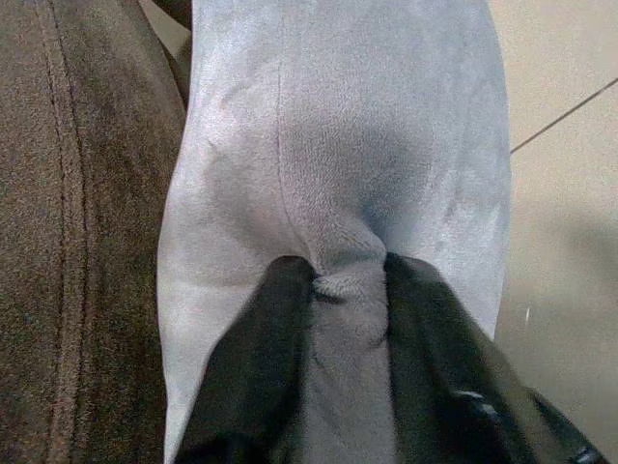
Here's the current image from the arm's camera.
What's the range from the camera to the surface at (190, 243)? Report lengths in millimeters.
110 mm
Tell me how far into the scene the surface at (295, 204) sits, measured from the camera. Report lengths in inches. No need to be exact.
4 in
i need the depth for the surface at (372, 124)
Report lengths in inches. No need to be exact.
4 in
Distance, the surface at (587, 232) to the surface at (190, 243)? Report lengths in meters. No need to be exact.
0.47 m
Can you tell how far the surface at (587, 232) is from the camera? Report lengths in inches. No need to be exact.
17 in
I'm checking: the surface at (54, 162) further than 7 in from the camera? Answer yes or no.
no
